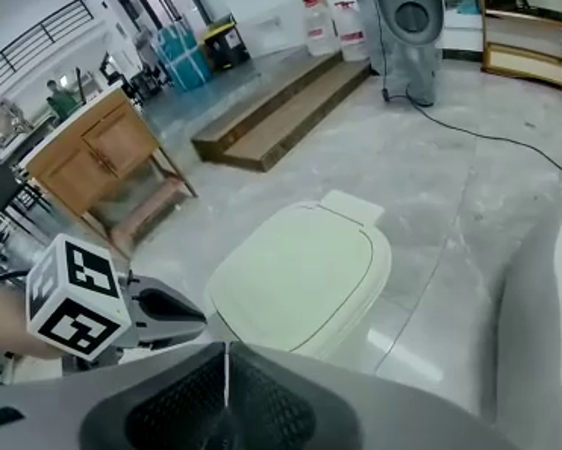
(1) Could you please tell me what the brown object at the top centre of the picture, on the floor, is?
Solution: It is a low set of wooden steps.
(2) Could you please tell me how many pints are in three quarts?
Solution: There are six pints in three quarts.
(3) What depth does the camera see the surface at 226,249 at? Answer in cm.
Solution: Approximately 98.5 centimetres
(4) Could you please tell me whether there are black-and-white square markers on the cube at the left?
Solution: Yes, there are.
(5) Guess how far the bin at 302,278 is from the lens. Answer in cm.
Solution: Approximately 32.9 centimetres
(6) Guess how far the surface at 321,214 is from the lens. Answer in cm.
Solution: Approximately 39.8 centimetres
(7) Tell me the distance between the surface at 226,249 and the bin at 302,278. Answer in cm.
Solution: Approximately 70.8 centimetres
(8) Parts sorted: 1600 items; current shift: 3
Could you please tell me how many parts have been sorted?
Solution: 1600 items
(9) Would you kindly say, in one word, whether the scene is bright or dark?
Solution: Bright
